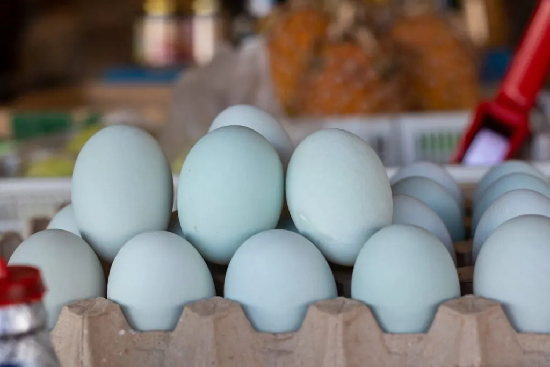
The camera is separated from the egg seen at (120, 187) by 50.8 cm.
The difference in camera distance, the white plastic bag seen at (217, 94) minus the point at (191, 184), is 37.5 cm.
In camera coordinates, the egg shell seen at (229, 191) has a depth of 49.8 cm.
The Euclidean distance from the point at (191, 184) to the egg shell seen at (229, 191) measures 1.8 cm.
The straight-line distance between the white plastic bag seen at (217, 94) and the egg seen at (120, 187) is 37.8 cm.
By my estimate, the point at (527, 285) is 47.7 cm from the camera.
